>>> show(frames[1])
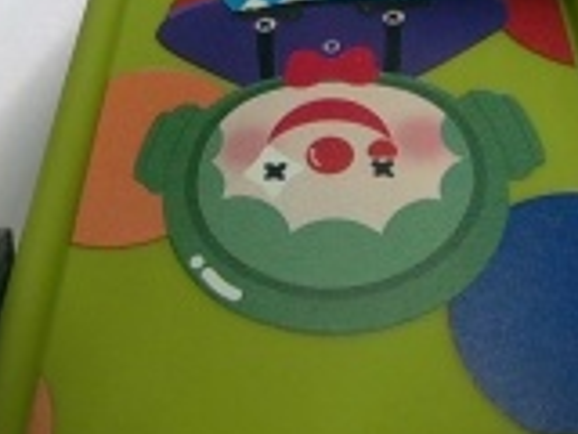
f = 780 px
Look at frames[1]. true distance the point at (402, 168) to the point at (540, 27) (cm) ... 2.8
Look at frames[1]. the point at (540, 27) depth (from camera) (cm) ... 9.6
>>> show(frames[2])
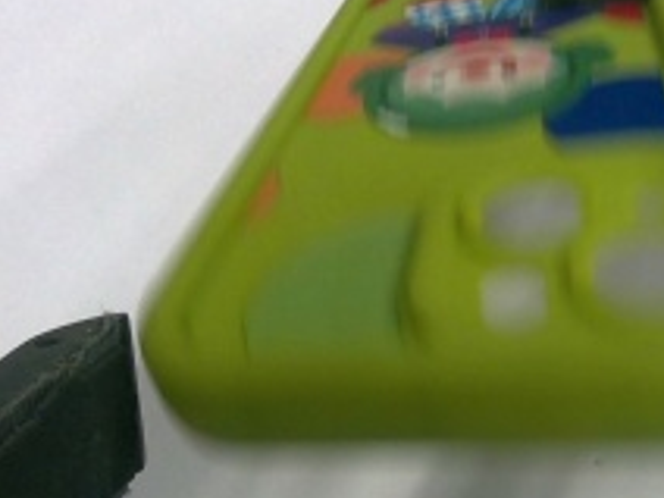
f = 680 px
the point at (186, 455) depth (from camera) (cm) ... 17.9
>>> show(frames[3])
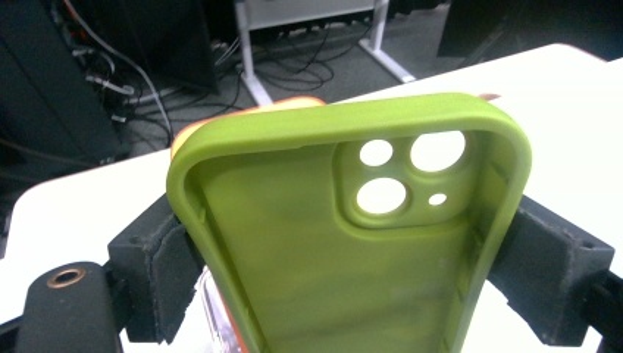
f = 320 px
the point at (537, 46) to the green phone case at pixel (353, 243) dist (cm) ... 174.2
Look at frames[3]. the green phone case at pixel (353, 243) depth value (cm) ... 8.1
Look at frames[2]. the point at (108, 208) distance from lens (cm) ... 22.3
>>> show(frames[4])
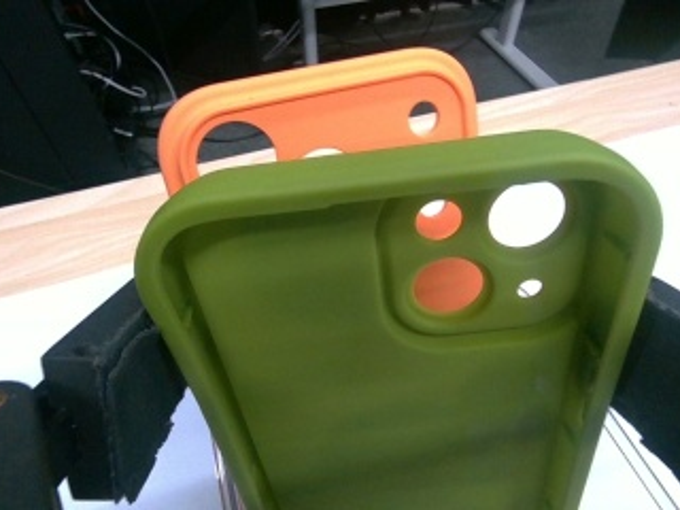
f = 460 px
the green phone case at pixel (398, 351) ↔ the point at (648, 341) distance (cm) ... 4.1
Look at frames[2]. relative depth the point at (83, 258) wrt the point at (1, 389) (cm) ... 14.2
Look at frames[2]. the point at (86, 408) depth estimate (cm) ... 7.8
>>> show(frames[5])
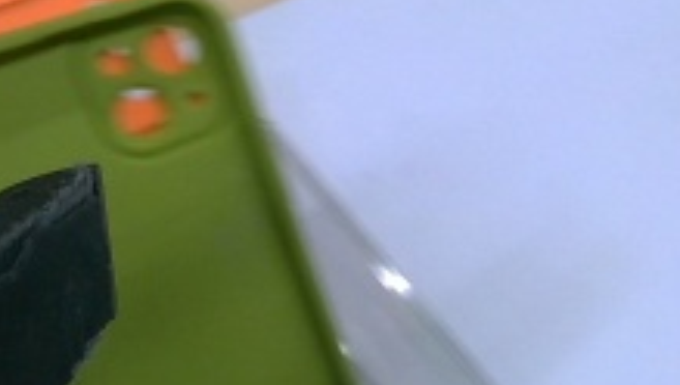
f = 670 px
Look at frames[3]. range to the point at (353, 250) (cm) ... 8.2
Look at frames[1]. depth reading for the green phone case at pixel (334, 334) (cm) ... 7.5
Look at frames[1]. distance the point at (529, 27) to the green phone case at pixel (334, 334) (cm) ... 4.7
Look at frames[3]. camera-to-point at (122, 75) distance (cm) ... 131.3
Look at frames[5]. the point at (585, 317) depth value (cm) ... 25.0
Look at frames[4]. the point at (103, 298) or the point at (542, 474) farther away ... point at (103, 298)
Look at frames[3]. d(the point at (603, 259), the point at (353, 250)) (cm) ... 5.0
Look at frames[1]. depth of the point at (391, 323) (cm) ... 7.5
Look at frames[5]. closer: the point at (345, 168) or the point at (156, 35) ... point at (156, 35)
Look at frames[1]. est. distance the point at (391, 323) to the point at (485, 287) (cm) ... 1.0
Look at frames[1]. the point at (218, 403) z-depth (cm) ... 7.2
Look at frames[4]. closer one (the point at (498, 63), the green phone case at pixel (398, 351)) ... green phone case at pixel (398, 351)
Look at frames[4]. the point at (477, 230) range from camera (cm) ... 7.2
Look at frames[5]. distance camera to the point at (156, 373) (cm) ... 18.9
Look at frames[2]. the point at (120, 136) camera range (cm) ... 23.9
